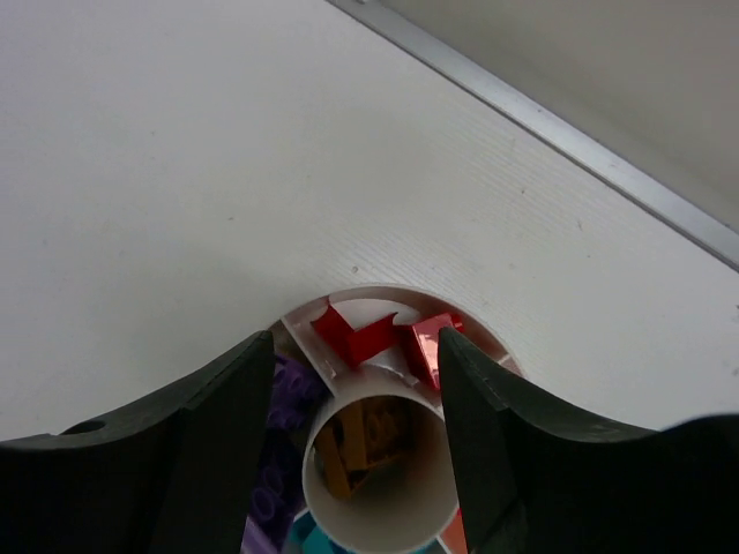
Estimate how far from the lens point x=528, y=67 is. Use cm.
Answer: roughly 32.1 centimetres
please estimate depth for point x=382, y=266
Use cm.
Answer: roughly 29.9 centimetres
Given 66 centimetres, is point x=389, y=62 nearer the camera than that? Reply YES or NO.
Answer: YES
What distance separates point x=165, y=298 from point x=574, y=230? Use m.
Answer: roughly 0.274 metres
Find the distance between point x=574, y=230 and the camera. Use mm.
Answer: roughly 312 millimetres
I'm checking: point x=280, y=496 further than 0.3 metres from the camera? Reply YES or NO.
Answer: NO
